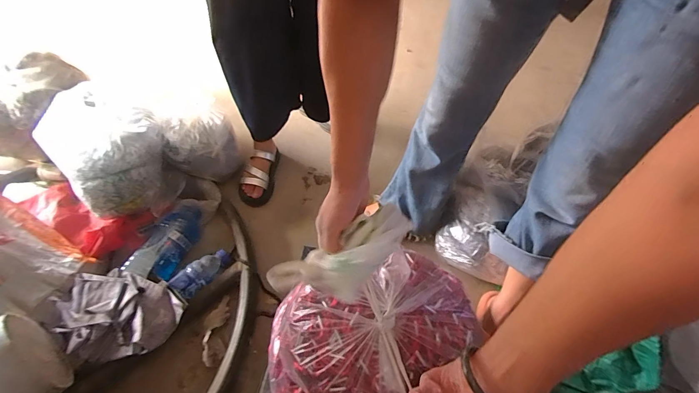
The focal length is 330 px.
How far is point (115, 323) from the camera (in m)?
0.707
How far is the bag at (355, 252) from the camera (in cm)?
43.0
